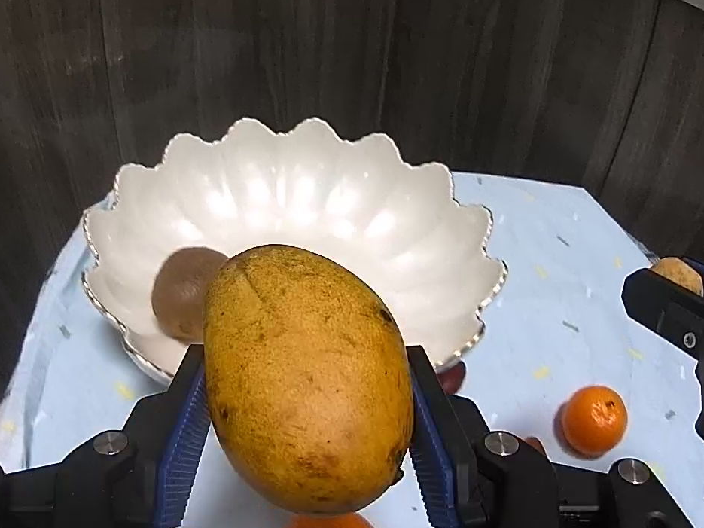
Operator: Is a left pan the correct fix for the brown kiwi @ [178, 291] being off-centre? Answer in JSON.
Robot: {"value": "yes"}
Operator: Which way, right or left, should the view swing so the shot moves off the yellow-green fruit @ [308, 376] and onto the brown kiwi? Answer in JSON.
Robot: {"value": "left"}
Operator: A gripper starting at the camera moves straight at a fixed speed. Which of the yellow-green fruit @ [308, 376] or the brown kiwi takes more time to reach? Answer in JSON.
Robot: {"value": "the brown kiwi"}
